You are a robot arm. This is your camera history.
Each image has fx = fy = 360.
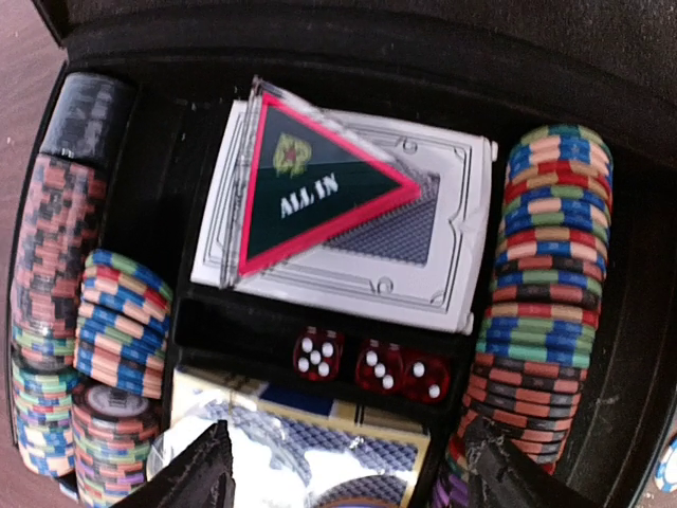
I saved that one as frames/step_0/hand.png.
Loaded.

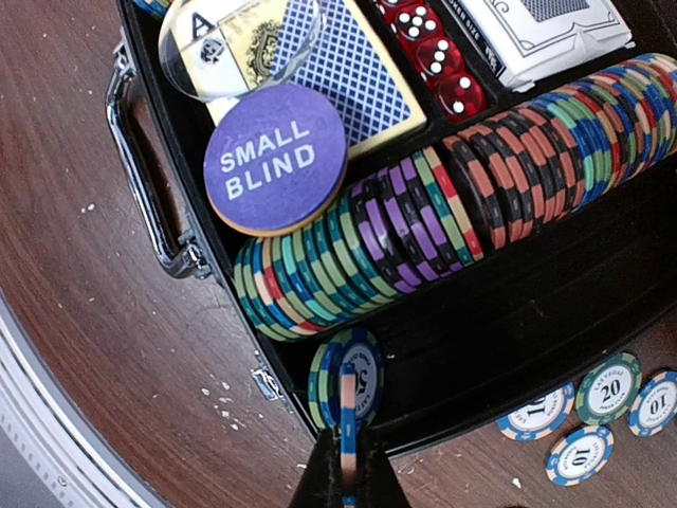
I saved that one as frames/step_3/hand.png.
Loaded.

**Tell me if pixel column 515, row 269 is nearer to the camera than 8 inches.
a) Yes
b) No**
a)

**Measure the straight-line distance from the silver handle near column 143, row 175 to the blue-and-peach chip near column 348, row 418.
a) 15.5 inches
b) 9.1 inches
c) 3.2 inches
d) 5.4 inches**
d)

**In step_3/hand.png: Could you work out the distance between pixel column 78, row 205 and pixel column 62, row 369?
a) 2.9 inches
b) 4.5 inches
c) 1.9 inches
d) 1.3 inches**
b)

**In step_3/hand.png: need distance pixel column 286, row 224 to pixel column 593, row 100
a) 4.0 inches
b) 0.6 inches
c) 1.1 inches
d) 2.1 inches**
a)

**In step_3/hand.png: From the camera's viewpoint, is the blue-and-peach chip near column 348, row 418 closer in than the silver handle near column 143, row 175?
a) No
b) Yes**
b)

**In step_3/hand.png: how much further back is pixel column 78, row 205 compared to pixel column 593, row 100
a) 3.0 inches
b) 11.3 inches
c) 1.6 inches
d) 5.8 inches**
a)

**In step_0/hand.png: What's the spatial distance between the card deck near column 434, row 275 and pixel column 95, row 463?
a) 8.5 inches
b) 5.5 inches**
b)

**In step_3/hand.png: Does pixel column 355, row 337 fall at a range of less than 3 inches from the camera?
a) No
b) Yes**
a)

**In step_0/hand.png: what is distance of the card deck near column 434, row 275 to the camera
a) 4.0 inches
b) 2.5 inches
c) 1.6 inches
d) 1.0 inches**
a)

